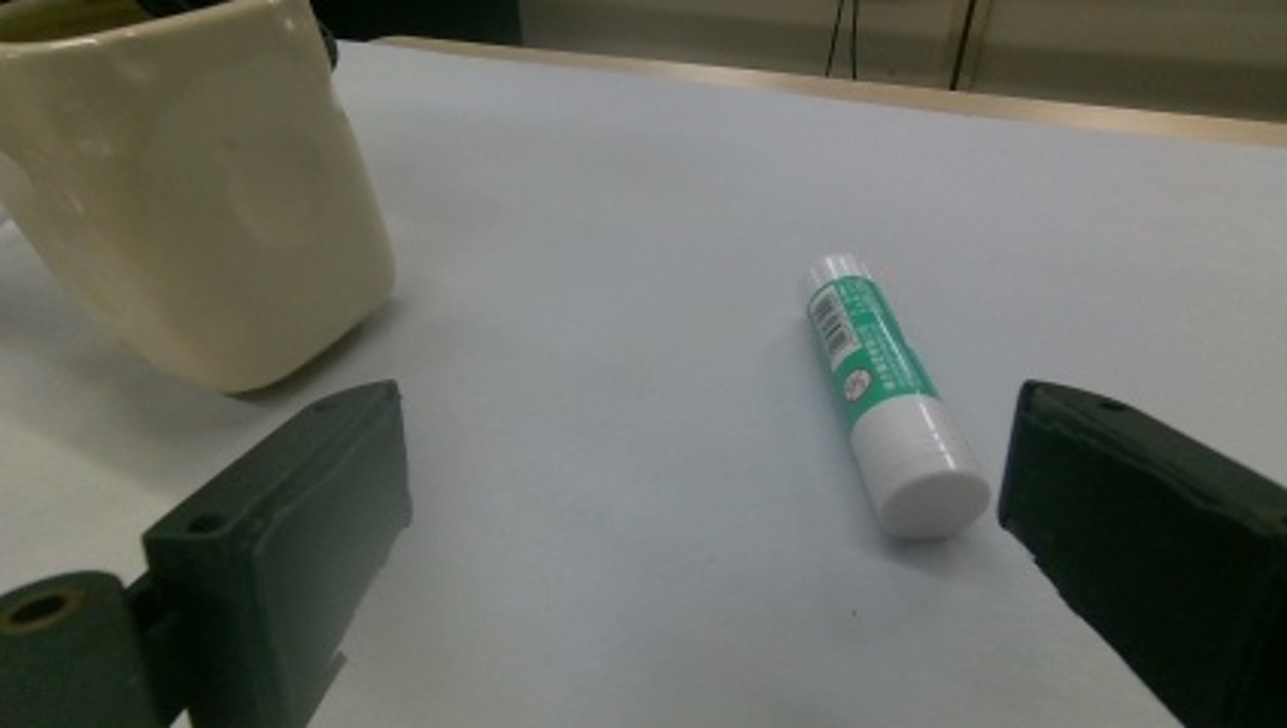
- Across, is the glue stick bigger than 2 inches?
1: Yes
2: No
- 2
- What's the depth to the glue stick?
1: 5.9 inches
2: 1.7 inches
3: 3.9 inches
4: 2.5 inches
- 1
